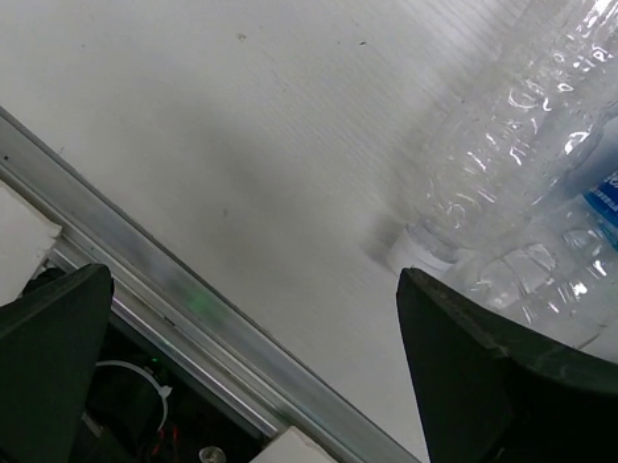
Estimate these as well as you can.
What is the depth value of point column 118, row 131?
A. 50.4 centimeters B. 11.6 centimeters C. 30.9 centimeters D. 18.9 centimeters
C
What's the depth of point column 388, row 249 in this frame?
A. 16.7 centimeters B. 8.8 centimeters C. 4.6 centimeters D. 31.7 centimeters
D
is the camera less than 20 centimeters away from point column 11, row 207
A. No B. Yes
A
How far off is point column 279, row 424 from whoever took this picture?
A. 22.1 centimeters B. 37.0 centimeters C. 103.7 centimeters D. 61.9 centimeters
B
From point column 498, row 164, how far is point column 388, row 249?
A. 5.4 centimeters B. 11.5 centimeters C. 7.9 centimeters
C
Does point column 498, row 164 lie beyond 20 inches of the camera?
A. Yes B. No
B
